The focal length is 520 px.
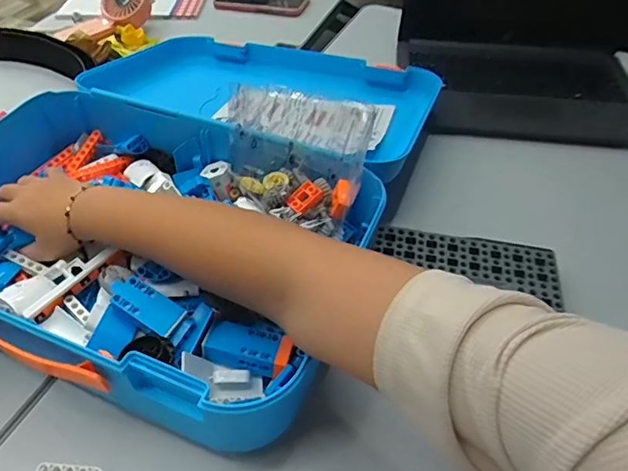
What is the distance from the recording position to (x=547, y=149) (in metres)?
0.707

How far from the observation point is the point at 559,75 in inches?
31.09

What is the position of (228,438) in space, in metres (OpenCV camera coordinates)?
(-0.067, 0.158, 0.396)

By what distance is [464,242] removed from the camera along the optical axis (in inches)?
20.70

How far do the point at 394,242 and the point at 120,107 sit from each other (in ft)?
1.090

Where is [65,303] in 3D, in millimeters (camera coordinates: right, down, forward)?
(-223, 61, 449)

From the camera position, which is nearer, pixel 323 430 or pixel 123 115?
pixel 323 430

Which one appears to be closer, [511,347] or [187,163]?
[511,347]

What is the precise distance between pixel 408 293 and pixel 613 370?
0.345 ft

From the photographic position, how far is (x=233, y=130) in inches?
20.95

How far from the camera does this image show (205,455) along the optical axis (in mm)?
388

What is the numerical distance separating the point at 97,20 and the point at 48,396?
667 millimetres

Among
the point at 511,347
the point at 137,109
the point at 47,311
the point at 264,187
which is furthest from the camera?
the point at 137,109

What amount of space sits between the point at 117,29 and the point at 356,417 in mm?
703

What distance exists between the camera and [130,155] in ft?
1.891

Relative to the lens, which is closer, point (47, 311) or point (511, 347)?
point (511, 347)

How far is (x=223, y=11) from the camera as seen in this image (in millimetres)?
935

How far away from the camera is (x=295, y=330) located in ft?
1.122

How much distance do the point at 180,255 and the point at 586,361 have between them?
0.271 meters

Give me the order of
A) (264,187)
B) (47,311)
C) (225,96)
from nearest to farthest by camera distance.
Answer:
(47,311) → (264,187) → (225,96)

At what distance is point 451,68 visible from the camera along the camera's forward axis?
839 millimetres

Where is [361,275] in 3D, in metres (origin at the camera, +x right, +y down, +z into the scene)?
(0.028, 0.025, 0.330)

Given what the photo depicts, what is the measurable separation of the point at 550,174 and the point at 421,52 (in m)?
0.275
